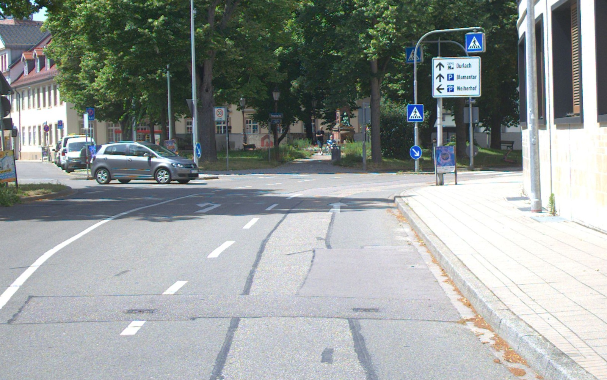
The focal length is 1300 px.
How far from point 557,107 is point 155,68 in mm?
50504

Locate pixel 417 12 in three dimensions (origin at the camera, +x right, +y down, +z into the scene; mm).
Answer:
(5380, -8288, 60984)

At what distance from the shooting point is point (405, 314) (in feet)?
37.9

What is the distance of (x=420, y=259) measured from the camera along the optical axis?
17.0m

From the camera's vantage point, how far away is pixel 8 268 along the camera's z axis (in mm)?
16043

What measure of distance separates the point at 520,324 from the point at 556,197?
1541 centimetres

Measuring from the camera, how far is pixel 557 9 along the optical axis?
23.8 meters

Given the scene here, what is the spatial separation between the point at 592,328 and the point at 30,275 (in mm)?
7678

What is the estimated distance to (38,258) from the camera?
686 inches

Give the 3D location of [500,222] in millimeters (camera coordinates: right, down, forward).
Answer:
(3223, 522, 21224)

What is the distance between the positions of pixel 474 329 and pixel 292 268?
5.11m

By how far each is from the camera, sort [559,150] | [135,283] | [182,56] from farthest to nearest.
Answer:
[182,56] → [559,150] → [135,283]

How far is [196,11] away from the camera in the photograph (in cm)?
6110

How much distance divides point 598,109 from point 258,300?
28.8 feet

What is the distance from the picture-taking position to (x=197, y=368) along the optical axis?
29.1 feet

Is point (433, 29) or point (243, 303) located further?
point (433, 29)

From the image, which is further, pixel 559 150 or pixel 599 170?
pixel 559 150

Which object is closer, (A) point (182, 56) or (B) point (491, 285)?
(B) point (491, 285)

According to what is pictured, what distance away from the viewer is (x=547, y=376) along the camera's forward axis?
28.1 ft

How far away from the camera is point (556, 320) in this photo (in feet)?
33.1

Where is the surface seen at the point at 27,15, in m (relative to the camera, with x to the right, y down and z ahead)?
(-7.67, -4.80, 36.06)

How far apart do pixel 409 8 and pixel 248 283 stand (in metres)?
48.2

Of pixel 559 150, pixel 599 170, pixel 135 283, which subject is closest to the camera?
pixel 135 283
